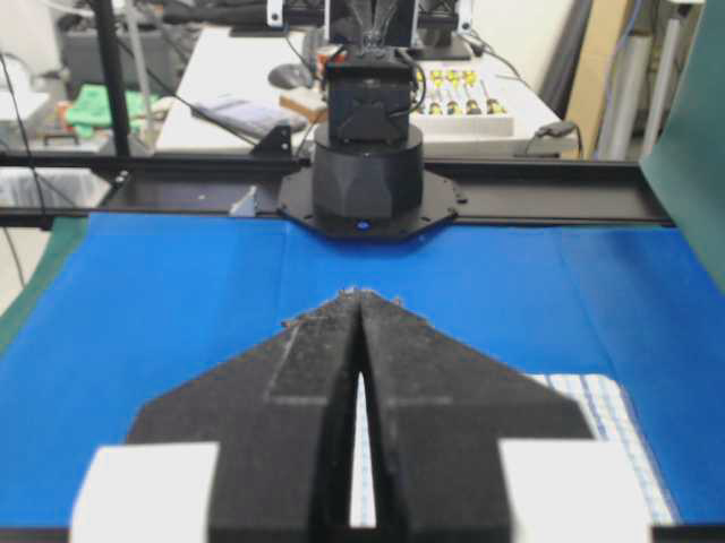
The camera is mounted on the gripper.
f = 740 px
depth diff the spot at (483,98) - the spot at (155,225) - 387 millimetres
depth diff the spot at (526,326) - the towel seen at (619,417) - 98 millimetres
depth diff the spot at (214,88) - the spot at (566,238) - 486 millimetres
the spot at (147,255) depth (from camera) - 749 millimetres
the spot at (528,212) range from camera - 829 millimetres
